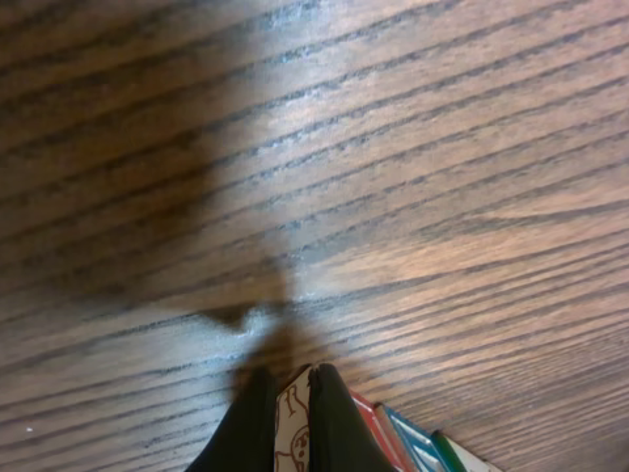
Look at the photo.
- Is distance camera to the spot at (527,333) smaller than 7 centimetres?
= No
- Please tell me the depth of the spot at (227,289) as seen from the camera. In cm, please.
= 10.0
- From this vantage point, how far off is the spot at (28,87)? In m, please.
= 0.071
